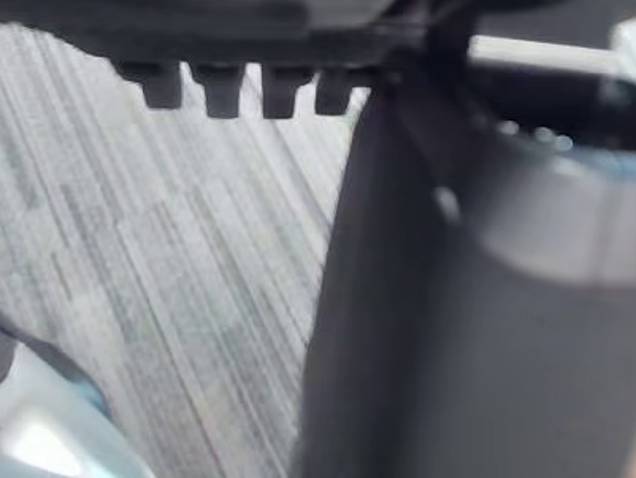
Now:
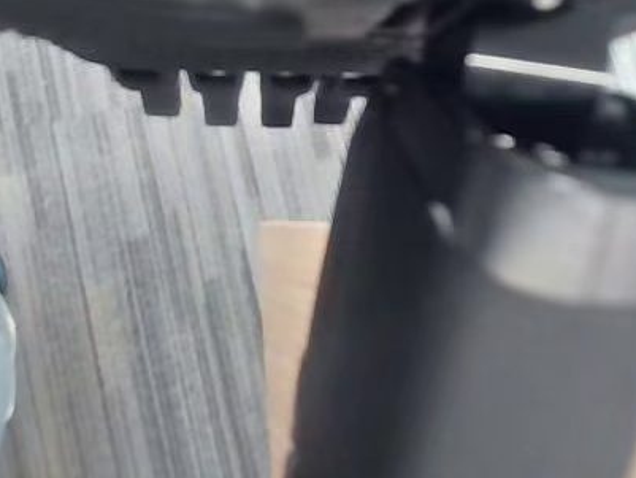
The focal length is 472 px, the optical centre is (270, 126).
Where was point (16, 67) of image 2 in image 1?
[69, 178]
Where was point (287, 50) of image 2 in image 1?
on the gripper
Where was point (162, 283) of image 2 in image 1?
[269, 370]
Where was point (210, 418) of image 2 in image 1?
out of view
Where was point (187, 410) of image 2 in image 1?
out of view
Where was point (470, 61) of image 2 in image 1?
moved
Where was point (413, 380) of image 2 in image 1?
on the gripper
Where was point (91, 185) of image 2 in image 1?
[170, 281]
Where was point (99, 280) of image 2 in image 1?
[203, 384]
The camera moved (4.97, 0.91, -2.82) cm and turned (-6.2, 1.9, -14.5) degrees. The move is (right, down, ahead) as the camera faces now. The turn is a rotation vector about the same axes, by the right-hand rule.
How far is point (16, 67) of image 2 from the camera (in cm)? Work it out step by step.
Same point in image 1: (69, 178)
Lens distortion: small
Corrected for the turn = (69, 178) rotated by (6.2, -1.9, 14.5) degrees = (50, 73)
Parallax in x = 50 − 16 = 34 px
Pixels from centre = 50 − 270 = -220 px
Depth = (focal length × move right − pixels from centre × move ahead) / parallax = (472 × 4.97 − (-220) × (-2.82)) / 34 = (2345.84 − 620.4) / 34 = 1725.44 / 34 = 50.7 cm
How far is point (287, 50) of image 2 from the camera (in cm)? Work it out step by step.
Same point in image 1: it moves with the camera, so can't triangulate
Depth by eye ≈ 7.0 cm
